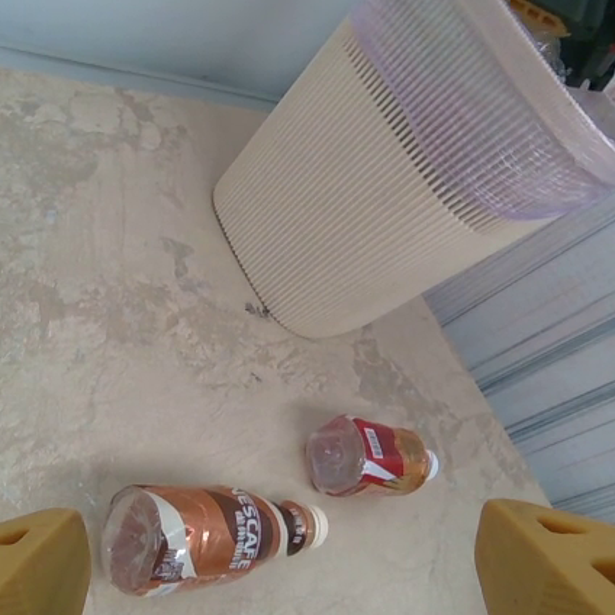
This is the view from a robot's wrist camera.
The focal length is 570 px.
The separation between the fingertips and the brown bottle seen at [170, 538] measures 0.219 m.
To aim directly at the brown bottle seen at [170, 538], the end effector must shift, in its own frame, down.
